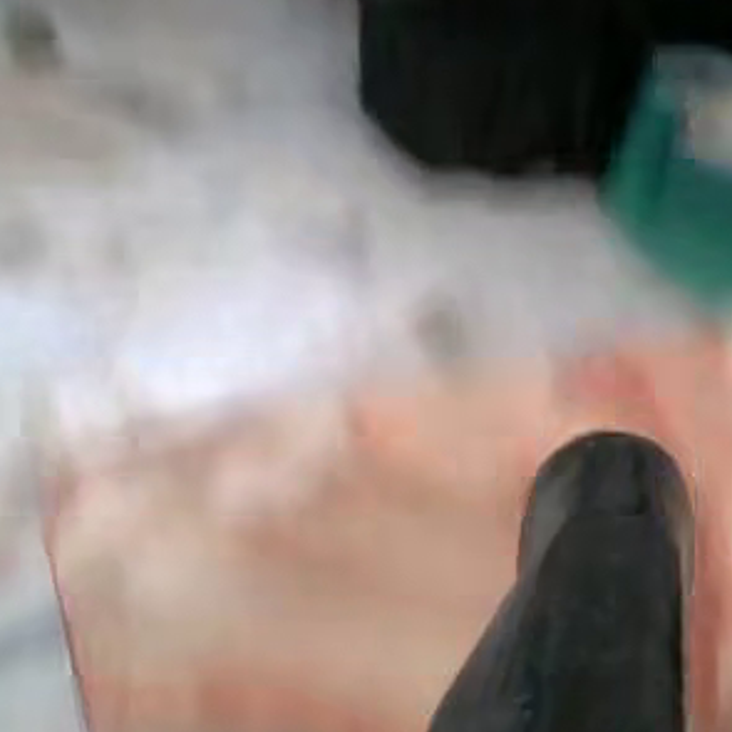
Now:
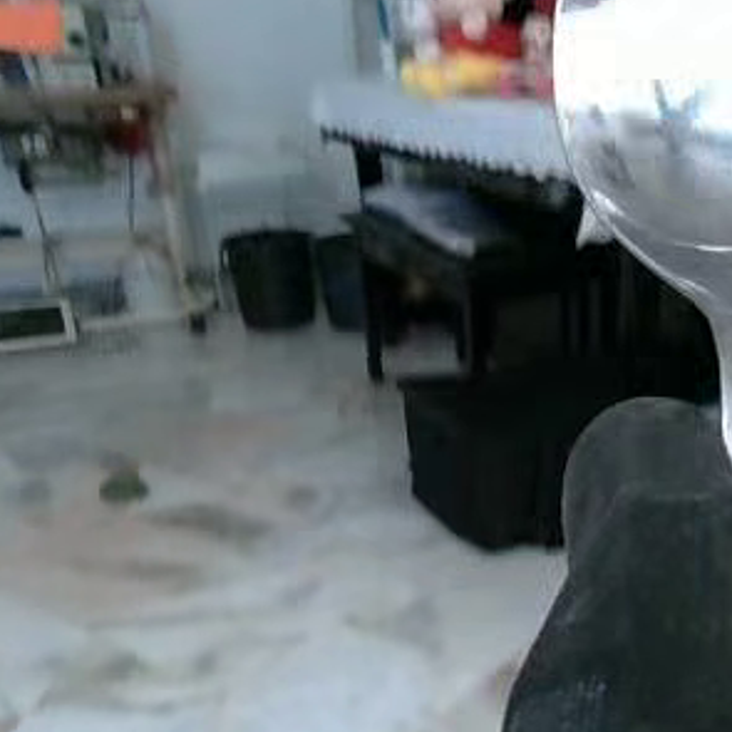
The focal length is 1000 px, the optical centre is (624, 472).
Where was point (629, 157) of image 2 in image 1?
out of view
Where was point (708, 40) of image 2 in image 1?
out of view
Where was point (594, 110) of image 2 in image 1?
out of view
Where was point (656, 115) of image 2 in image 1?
out of view
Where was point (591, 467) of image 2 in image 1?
on the gripper
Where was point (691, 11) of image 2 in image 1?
out of view
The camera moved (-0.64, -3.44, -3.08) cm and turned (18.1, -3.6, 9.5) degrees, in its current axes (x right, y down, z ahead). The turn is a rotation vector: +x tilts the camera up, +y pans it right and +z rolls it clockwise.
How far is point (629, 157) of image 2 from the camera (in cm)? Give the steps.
Same point in image 1: out of view, so can't triangulate
Depth ≈ 11.3 cm
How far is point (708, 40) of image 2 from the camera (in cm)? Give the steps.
Same point in image 1: out of view, so can't triangulate
Depth ≈ 11.1 cm
